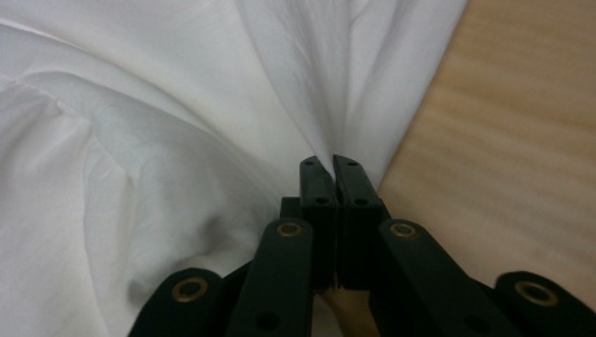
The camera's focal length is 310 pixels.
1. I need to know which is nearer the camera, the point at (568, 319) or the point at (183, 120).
The point at (568, 319).
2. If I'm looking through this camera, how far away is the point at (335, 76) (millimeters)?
126 mm.
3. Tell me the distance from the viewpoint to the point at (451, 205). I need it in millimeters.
128 mm.
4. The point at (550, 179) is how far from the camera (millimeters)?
122 mm.
